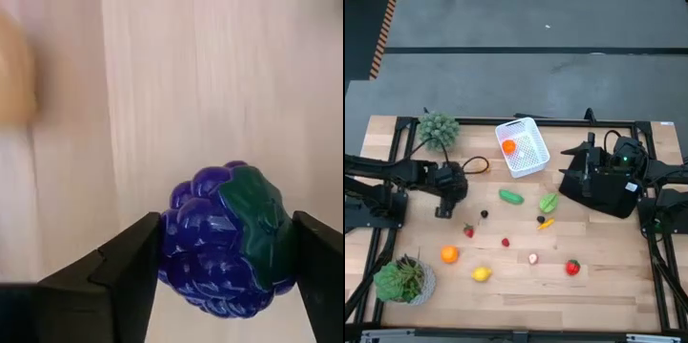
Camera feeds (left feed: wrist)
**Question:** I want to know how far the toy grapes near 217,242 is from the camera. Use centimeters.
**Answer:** ~8.2 centimeters

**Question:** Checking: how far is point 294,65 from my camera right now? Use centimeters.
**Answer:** ~13.1 centimeters

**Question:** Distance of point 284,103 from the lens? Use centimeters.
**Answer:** ~13.2 centimeters

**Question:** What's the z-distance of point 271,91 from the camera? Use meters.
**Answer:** ~0.134 meters

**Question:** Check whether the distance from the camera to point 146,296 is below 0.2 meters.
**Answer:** yep

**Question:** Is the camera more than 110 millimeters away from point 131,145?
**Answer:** yep

